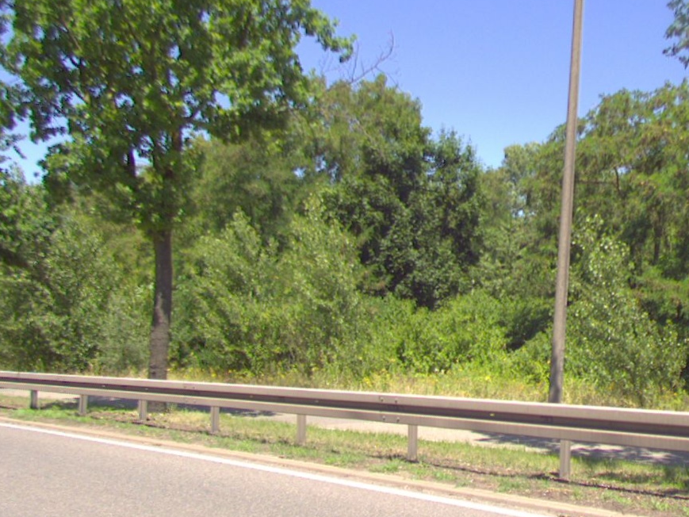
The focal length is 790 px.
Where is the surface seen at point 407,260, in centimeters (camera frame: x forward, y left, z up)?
(2978, -240, -6)

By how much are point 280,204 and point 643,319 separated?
66.6 feet

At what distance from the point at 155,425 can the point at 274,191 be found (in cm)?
2093

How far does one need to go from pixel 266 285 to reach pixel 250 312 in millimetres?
1832

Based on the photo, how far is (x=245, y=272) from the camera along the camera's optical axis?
1013 inches

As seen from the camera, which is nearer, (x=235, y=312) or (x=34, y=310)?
(x=235, y=312)

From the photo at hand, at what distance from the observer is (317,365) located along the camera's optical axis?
2162cm

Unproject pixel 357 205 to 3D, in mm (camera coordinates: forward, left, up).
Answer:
(30314, -600, 1913)

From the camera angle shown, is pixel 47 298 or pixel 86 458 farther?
pixel 47 298

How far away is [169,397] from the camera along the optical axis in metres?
11.7

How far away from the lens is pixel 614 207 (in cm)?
2342

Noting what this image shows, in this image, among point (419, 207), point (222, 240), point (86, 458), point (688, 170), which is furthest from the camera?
point (419, 207)

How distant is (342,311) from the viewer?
21.9 metres

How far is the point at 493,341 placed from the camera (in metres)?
23.9

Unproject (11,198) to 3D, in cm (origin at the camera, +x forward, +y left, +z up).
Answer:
(2495, 936, 161)

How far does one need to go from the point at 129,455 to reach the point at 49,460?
849mm

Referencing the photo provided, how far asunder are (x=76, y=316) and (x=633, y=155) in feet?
64.0

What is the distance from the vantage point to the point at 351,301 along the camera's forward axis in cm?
2211

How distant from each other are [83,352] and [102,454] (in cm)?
2067

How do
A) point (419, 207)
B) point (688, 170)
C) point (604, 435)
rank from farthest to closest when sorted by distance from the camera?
point (419, 207) > point (688, 170) > point (604, 435)

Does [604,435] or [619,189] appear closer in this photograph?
[604,435]

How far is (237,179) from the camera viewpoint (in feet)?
103

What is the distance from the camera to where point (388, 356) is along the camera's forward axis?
23.5 metres
